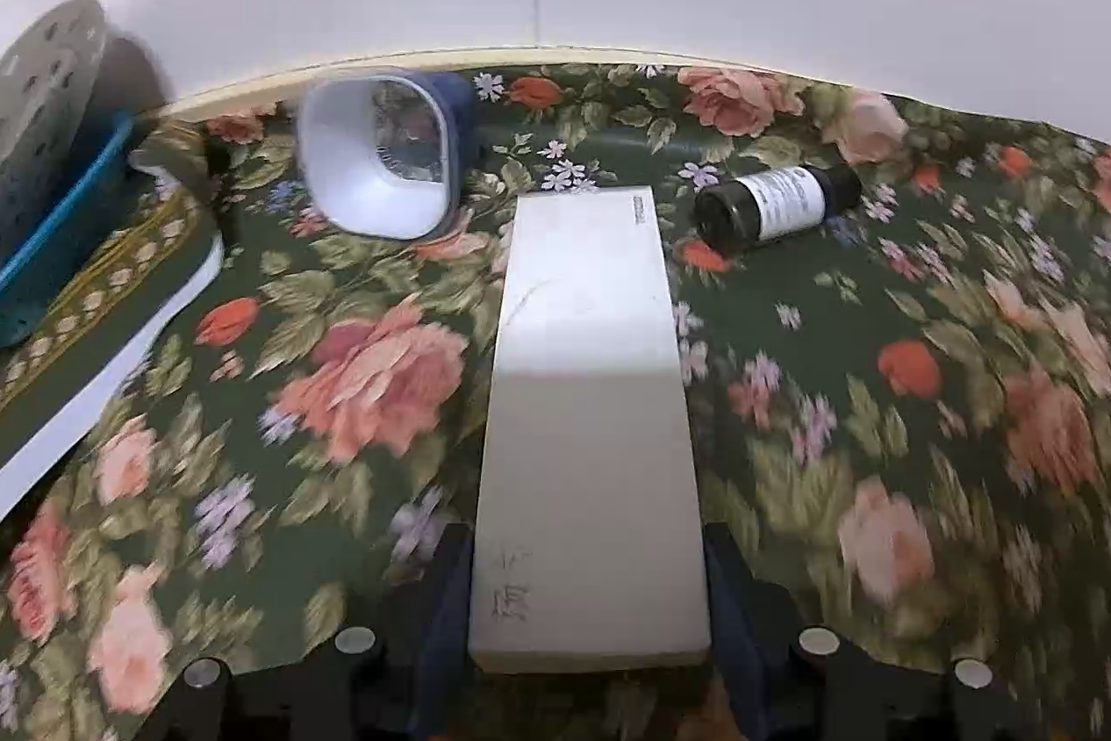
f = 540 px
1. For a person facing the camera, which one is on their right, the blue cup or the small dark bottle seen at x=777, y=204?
the blue cup
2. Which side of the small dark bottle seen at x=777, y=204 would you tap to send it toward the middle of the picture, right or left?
right
